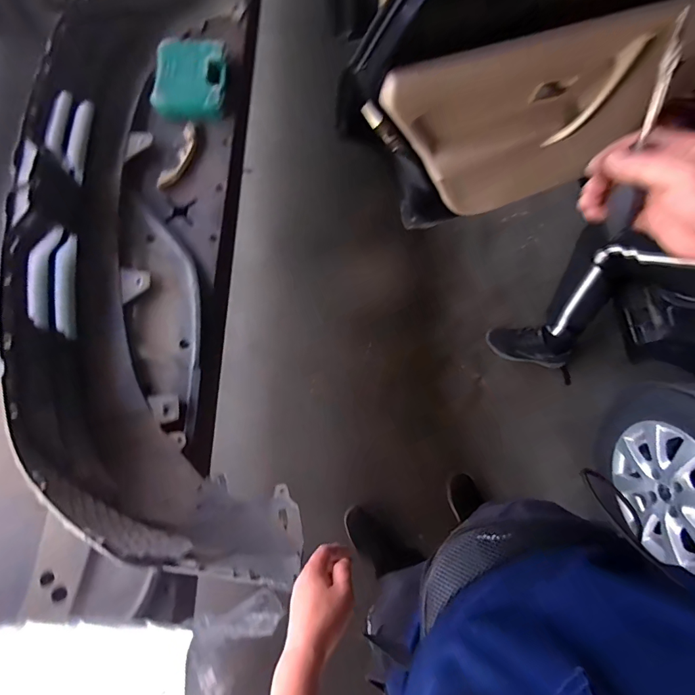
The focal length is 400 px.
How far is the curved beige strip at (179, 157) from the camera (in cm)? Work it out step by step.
Edges: (195, 124), (161, 190)
Actual span ≈ 21.0 cm
Span in pixels = √((195 − 161)² + (190 − 124)²) = 74 px
Depth = focal length × actual span / span in pixels = 400 × 21.0 / 74 = 113.5 cm
